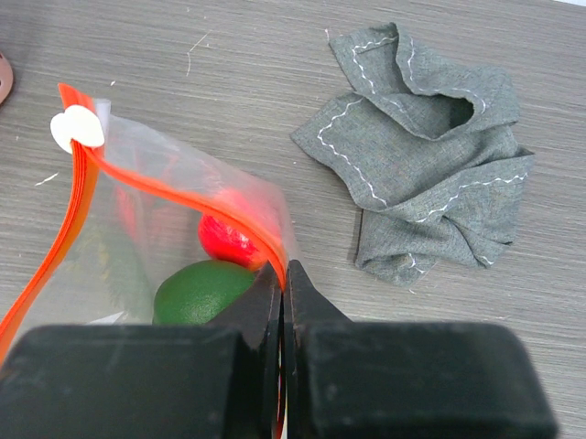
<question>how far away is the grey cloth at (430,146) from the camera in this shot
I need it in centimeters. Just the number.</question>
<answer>36.6</answer>
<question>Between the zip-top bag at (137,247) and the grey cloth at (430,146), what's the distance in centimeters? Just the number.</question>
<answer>31.3</answer>
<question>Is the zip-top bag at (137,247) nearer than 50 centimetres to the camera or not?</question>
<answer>yes</answer>
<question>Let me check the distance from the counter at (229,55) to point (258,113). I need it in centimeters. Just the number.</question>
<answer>7.7</answer>
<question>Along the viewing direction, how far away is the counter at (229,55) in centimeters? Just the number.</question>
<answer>40.2</answer>
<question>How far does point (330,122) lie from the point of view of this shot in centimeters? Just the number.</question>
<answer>39.5</answer>
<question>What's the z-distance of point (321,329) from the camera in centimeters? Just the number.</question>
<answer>3.5</answer>
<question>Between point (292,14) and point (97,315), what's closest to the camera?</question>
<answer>point (97,315)</answer>
